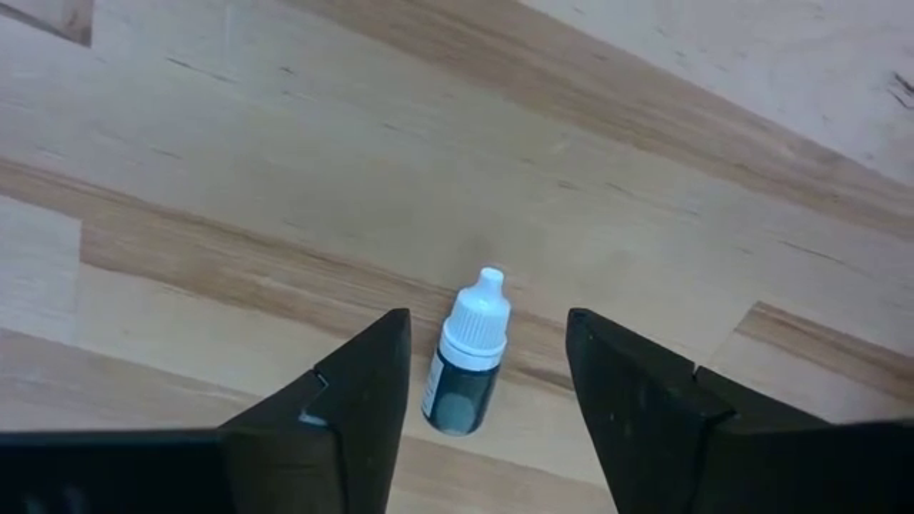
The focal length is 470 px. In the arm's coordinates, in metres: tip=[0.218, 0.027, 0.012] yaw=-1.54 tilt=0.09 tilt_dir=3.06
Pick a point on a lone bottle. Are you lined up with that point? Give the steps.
Lone bottle: at (467, 373)
Going straight down, the gripper lands at: (496, 306)
Gap right in the image ≈ -0.007 m
Gap up in the image ≈ -0.018 m
Image right, in the arm's axes = (cos(yaw), sin(yaw)) = (cos(-1.54), sin(-1.54)) = (0.031, -1.000)
Image up, in the arm's axes = (-sin(yaw), cos(yaw)) = (1.000, 0.031)
Move = gap right * image right + gap up * image up = -0.007 * (0.031, -1.000) + (-0.018) * (1.000, 0.031) = (-0.018, 0.006) m
Goal = tip + move = (0.218, 0.027) + (-0.018, 0.006) = (0.200, 0.033) m
Length of the move = sqrt((-0.018)^2 + 0.006^2) = 0.019 m
Lined up (within 0.02 m)? 0.019 < 0.02, so yes
